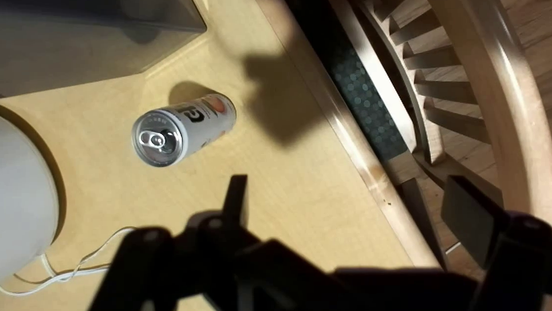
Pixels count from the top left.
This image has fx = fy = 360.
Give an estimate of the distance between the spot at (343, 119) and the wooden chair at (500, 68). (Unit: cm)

18 cm.

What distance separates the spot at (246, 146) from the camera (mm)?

481 mm.

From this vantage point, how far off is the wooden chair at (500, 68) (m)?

0.30 m.

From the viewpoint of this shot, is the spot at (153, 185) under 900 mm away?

Yes.

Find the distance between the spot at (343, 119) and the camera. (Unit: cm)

44 cm.

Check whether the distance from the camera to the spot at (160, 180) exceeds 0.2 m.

Yes.

